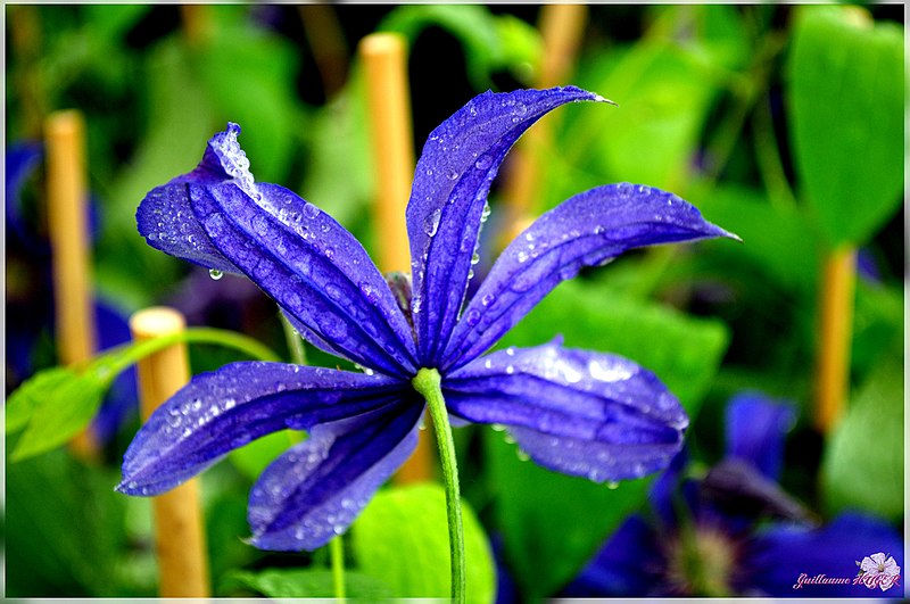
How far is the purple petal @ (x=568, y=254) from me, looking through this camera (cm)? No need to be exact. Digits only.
22
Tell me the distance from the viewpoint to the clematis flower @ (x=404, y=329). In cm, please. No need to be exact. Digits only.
22
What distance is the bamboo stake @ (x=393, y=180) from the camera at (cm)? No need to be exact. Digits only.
31
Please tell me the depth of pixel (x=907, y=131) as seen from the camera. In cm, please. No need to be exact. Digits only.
31
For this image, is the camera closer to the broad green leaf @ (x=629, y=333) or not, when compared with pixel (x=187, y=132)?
yes
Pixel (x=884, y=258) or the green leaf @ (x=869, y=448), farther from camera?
pixel (x=884, y=258)
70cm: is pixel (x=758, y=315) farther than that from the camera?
no
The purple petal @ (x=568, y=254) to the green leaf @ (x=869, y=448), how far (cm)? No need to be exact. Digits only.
13
